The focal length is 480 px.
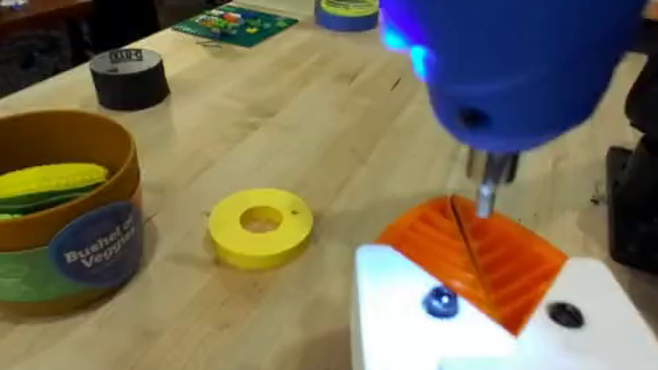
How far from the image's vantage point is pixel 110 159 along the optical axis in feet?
1.298

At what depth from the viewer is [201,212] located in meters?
0.440

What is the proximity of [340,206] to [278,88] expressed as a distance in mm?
264

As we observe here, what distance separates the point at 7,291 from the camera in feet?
1.024

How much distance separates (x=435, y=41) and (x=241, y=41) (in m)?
0.752

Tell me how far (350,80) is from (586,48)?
2.044 ft

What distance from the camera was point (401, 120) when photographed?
0.600 meters

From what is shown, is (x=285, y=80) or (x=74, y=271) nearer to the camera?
(x=74, y=271)

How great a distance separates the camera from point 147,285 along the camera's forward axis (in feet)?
1.212

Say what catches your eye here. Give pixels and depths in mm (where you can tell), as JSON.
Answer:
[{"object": "brown bucket", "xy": [48, 254], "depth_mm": 299}, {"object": "round yellow disc", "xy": [260, 227], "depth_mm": 423}, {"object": "yellow corn vegetable", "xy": [37, 187], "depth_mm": 346}, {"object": "white holder", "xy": [495, 339]}, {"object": "black tape roll", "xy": [131, 79], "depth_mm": 571}]

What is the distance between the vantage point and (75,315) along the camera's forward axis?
0.344m

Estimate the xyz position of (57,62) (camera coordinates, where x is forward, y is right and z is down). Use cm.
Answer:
(290.9, -163.4, -73.8)

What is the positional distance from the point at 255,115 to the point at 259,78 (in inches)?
4.41

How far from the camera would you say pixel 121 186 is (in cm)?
32.0

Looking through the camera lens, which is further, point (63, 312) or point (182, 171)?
point (182, 171)

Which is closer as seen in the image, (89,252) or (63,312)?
(89,252)

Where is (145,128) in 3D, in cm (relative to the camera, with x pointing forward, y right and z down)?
(55.9, -21.2, -6.6)

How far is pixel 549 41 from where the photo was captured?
3.05 inches
